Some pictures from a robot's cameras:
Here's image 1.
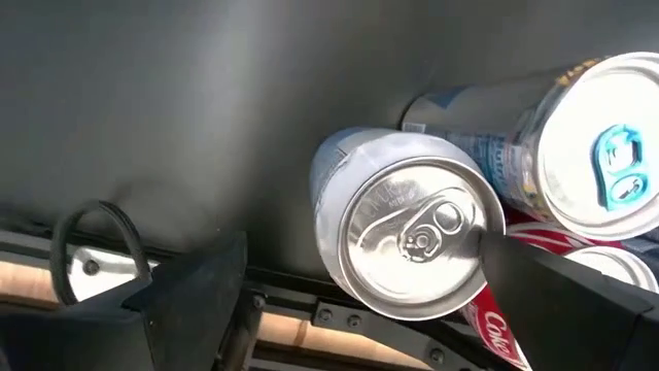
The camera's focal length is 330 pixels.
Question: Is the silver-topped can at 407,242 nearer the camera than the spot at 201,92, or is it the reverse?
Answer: Should be the silver-topped can at 407,242.

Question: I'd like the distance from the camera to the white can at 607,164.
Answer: Maybe 9.2 centimetres.

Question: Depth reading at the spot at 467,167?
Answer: Around 10.0 centimetres.

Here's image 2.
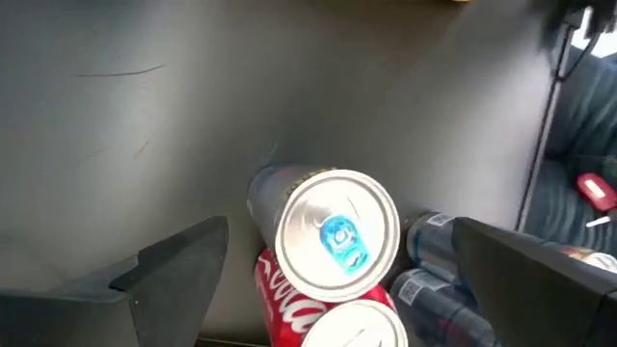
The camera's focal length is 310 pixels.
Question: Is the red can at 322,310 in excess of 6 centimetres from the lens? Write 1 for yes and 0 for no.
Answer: 1

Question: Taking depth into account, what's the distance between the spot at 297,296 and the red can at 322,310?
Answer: Close to 1.7 centimetres.

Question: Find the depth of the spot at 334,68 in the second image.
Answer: Estimated at 25.5 centimetres.

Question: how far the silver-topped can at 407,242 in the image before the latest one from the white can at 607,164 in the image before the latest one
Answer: ~6.0 centimetres

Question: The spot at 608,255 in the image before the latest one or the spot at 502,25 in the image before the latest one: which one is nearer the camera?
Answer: The spot at 608,255 in the image before the latest one is in front.

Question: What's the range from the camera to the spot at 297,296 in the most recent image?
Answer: About 14.7 centimetres.

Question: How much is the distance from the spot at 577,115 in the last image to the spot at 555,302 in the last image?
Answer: approx 36.9 centimetres

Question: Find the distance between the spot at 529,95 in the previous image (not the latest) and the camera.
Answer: About 9.8 centimetres from the camera.

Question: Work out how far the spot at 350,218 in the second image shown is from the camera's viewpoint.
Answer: Somewhere near 12.1 centimetres.

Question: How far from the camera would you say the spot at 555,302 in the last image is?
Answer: Maybe 6.6 centimetres.

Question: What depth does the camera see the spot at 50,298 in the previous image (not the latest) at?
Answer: Depth: 22.0 centimetres.

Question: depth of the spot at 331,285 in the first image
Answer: 24.2 centimetres.

